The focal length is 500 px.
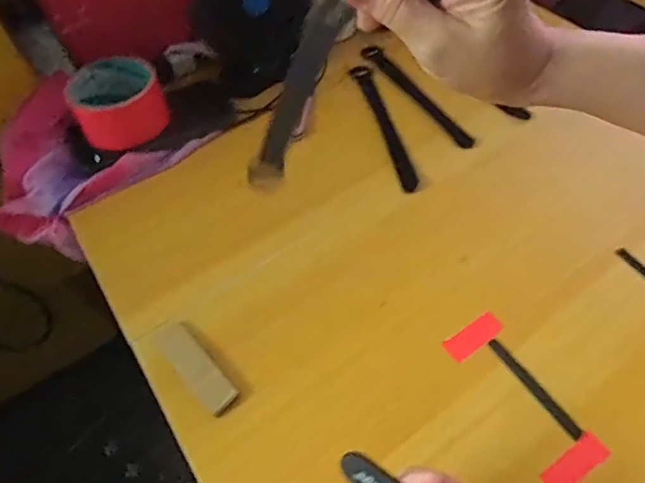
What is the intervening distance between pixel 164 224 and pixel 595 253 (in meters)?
0.378

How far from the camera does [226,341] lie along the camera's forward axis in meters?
0.390

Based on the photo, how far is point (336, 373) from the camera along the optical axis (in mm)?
384

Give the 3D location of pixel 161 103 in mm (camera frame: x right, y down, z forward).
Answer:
(-165, -141, 515)

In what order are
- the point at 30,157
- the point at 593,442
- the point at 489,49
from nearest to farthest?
1. the point at 489,49
2. the point at 593,442
3. the point at 30,157

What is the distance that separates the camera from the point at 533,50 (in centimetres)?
24.9

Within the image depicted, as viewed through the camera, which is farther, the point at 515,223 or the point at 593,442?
the point at 515,223

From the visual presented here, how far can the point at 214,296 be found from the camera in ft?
1.354

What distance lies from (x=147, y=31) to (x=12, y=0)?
12.5 centimetres

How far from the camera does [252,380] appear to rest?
37.4cm

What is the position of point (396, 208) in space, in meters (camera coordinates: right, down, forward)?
(0.067, -0.030, 0.450)

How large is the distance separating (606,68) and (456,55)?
0.091 meters

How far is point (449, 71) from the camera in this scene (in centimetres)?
25.0

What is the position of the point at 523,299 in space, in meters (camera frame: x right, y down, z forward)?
(0.164, 0.047, 0.400)

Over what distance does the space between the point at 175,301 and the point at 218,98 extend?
244 millimetres

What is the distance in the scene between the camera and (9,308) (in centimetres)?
56.3

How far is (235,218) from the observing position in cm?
44.7

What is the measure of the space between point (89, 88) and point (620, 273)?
0.527 metres

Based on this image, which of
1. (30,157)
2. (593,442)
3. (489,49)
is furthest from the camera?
(30,157)

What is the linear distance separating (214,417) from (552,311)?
272 mm

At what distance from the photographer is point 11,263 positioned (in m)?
0.576

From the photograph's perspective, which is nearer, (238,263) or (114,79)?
(238,263)

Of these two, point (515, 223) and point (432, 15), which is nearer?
point (432, 15)
